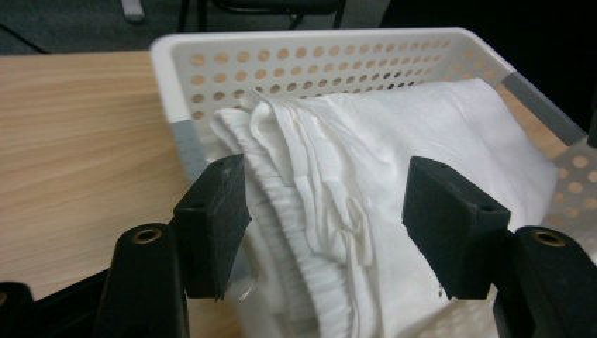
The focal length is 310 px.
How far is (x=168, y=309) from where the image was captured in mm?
50

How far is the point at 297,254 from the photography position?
13.6 centimetres

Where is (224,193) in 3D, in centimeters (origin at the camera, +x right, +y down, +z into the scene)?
(-2.0, 0.6, 8.1)

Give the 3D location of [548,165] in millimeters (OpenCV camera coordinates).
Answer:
(197, -3, 238)

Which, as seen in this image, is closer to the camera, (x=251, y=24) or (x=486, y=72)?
(x=486, y=72)

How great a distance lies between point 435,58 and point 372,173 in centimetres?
20.8

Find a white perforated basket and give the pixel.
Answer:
(317, 66)

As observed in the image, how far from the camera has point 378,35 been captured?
9.83 inches

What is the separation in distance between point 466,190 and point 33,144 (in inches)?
10.08

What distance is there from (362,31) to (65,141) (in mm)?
234

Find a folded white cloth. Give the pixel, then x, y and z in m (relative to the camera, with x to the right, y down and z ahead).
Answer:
(393, 127), at (0.061, -0.027, 0.197)

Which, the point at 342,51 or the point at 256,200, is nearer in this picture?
the point at 256,200

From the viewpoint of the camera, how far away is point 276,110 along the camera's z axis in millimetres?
171

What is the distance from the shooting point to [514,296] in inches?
2.58

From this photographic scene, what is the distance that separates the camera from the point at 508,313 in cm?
6.6

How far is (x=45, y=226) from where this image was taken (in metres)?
0.178

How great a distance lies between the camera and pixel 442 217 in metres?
0.083

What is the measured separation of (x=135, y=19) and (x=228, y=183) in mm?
1447

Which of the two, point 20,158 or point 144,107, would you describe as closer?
point 20,158
